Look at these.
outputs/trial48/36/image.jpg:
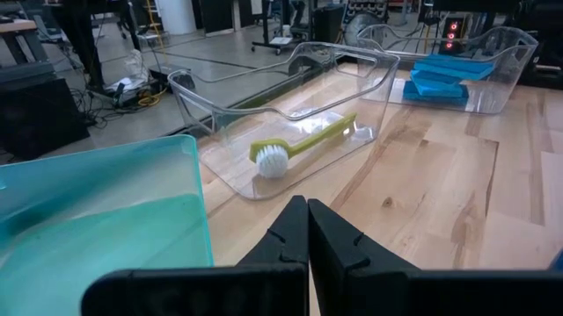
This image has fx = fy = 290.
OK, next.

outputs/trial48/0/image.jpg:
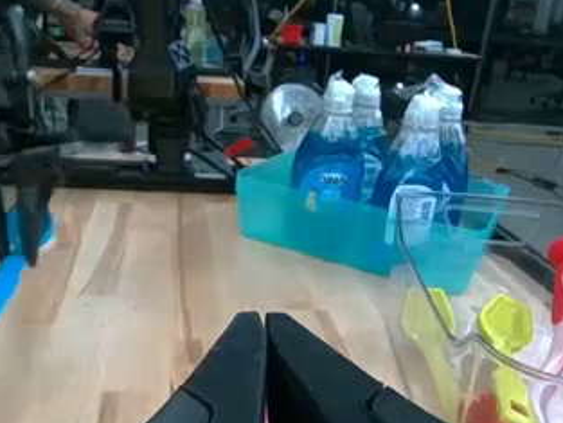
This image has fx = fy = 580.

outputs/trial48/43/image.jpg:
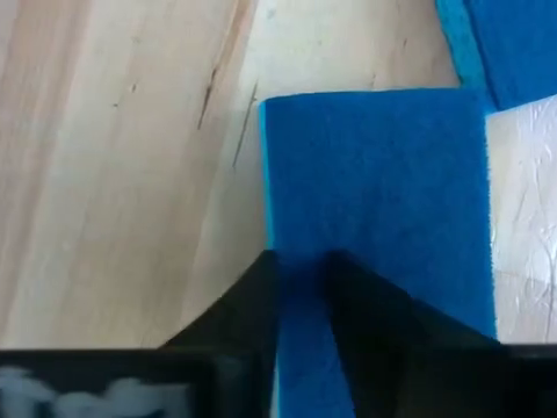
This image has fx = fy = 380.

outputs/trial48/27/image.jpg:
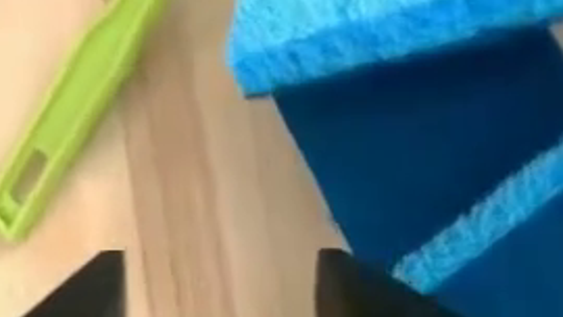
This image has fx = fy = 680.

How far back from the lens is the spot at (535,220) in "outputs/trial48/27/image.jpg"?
The camera is 0.4 feet from the spot at (535,220) in "outputs/trial48/27/image.jpg".

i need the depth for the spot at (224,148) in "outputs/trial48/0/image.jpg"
2.7 feet.

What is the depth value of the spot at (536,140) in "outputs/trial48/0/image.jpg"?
The depth is 14.3 feet.

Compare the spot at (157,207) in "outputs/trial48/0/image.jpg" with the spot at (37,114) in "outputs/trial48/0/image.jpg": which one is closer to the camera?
Pretty sure it's the spot at (37,114) in "outputs/trial48/0/image.jpg".

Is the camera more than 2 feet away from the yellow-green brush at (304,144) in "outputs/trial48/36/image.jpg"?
No.

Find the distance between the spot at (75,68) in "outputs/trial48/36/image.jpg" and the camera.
Roughly 9.7 feet.

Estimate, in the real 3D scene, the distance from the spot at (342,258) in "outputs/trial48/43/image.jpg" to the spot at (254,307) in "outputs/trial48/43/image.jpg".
Just about 0.1 feet.

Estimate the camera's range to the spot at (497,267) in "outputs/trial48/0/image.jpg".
Approximately 2.0 feet.

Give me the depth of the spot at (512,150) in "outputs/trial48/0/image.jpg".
It's 14.2 feet away.

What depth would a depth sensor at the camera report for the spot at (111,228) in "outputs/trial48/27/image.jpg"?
About 0.6 feet.

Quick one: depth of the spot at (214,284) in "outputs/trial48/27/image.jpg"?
The camera is 0.6 feet from the spot at (214,284) in "outputs/trial48/27/image.jpg".

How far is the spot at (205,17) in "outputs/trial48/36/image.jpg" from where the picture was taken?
That's 12.9 feet.

